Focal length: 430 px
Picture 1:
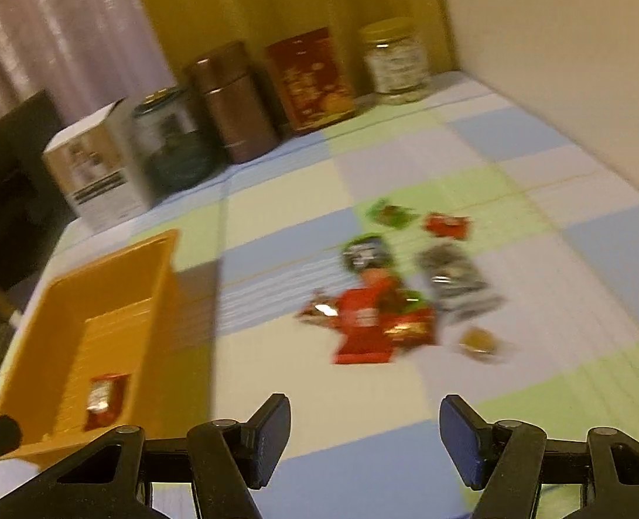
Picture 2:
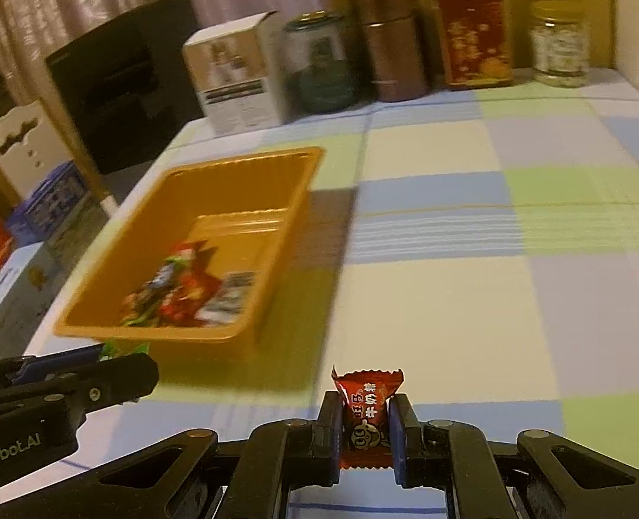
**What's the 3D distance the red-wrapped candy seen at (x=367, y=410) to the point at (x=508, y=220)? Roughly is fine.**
Approximately 33 cm

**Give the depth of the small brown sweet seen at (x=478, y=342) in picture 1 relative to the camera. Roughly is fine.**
Approximately 30 cm

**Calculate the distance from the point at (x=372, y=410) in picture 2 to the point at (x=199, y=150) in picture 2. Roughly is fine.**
Approximately 69 cm

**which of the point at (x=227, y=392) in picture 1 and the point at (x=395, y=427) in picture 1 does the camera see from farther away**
The point at (x=227, y=392) in picture 1

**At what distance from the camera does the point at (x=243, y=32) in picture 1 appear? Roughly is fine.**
Approximately 69 cm

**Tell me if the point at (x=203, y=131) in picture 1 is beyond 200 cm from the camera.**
No

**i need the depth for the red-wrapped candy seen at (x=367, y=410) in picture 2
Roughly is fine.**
Approximately 13 cm

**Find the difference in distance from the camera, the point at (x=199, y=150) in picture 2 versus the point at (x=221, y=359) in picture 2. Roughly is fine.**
Approximately 38 cm

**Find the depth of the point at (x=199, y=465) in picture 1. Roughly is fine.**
Approximately 7 cm

